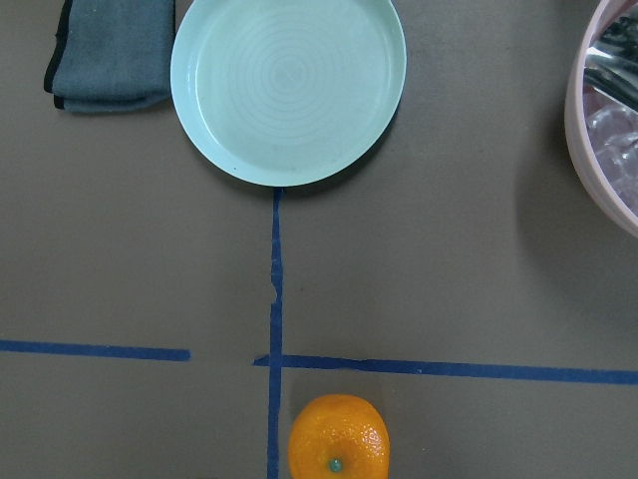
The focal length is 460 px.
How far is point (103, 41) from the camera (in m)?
0.39
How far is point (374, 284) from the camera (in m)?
0.36
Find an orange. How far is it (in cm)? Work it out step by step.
Location: (340, 441)
Endpoints: (290, 436), (388, 436)
Apparent span = 388 - 290 = 98 px
Real span ≈ 6.9 cm
Distance = focal length * real span / apparent span = 460 * 6.9 / 98 = 32.4 cm
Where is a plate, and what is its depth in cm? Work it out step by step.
Location: (286, 87)
Endpoints: (172, 93), (401, 93)
Apparent span = 401 - 172 = 229 px
Real span ≈ 18.3 cm
Distance = focal length * real span / apparent span = 460 * 18.3 / 229 = 36.8 cm
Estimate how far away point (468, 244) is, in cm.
35.4
